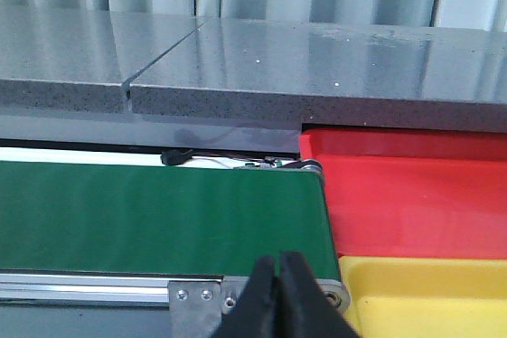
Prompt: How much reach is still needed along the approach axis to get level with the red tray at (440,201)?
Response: 14.0 inches.

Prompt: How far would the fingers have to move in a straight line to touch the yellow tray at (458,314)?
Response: 11.2 inches.

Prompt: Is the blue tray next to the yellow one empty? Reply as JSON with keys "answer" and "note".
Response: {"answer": "yes", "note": "the tray next to the yellow one is red, not blue; the part in view looks empty"}

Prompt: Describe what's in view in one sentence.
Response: A green panel with a metal rail along its front edge sits beside a red tray and a yellow tray, with grey speckled slabs behind and a blurry dark gripper at the bottom.

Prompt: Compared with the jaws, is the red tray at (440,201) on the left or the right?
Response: Right.

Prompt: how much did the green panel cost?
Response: Can't tell from a photo.

